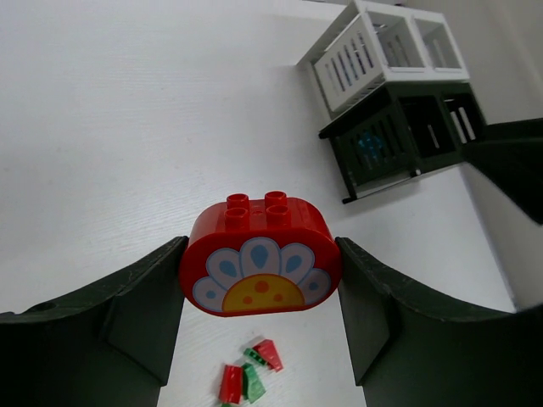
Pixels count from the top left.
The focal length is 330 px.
The large red lego at pixel <260, 256> has a width of 5.7 cm.
The large red lego at pixel <260, 256> appears at a camera distance of 12.1 cm.
